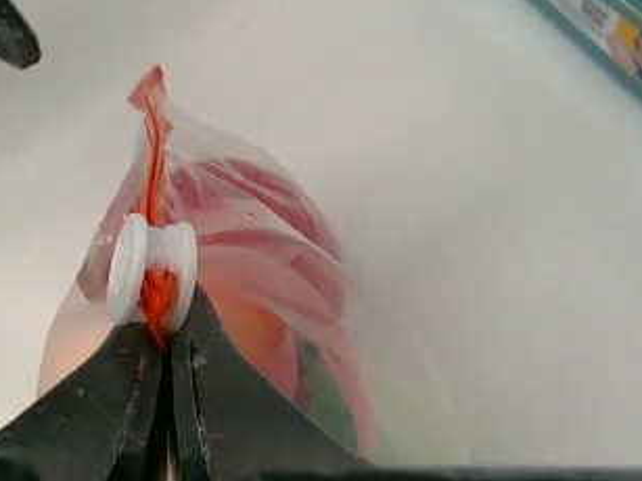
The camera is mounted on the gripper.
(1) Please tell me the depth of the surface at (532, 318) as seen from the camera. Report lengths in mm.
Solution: Roughly 421 millimeters.
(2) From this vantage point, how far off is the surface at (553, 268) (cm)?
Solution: It's 43.4 centimeters away.
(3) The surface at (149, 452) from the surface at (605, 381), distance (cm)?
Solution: I'd say 36.2 centimeters.
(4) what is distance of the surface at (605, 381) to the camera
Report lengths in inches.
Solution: Estimated at 15.9 inches.
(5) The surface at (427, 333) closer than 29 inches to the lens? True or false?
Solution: true
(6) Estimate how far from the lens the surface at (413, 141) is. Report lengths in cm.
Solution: Approximately 47.5 centimeters.
